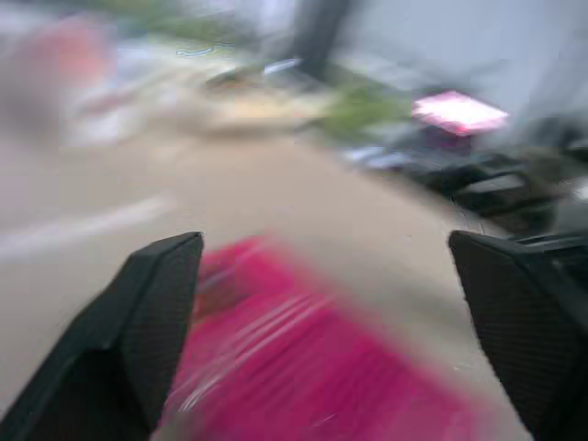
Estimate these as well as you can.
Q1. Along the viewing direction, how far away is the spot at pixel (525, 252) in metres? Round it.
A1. 0.08 m.

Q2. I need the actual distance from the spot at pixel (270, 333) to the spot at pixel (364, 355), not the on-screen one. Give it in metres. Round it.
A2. 0.07 m.

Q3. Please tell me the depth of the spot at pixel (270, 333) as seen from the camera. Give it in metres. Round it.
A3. 0.26 m.

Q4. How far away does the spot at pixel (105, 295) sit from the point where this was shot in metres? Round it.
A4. 0.06 m.

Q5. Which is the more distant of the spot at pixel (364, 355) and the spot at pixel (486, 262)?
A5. The spot at pixel (364, 355).

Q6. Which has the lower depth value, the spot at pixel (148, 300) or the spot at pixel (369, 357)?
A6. The spot at pixel (148, 300).

